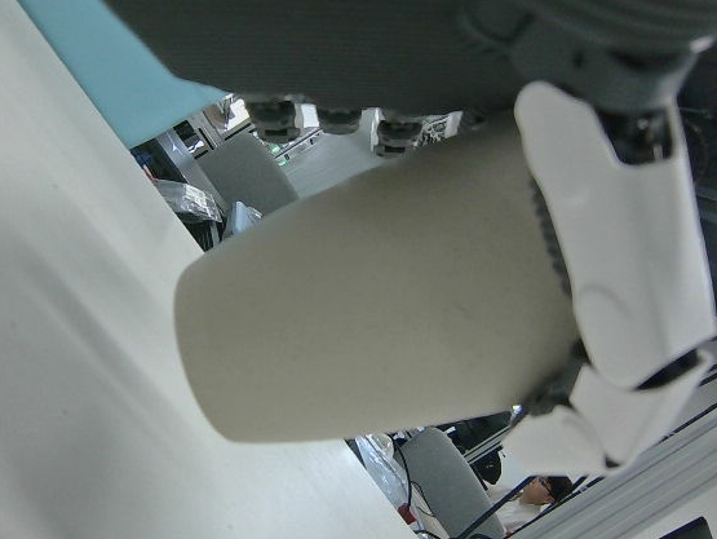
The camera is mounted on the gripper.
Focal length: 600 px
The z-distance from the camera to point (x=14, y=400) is 170mm.
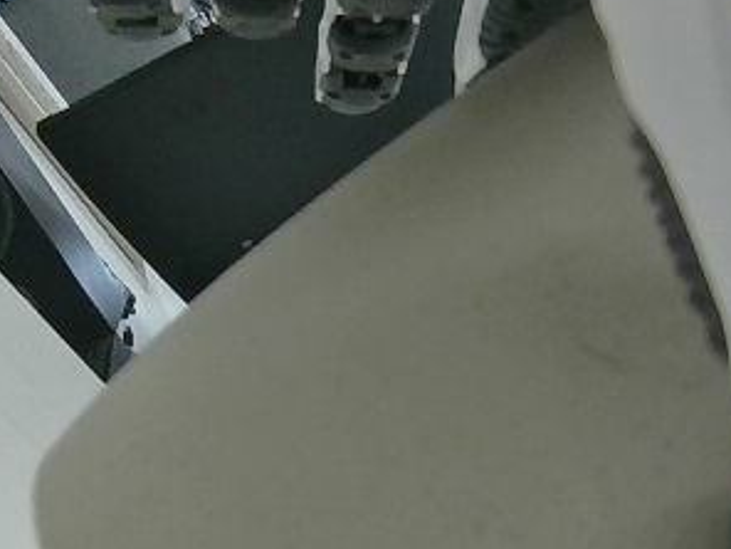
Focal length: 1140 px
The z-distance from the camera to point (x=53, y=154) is 769mm.
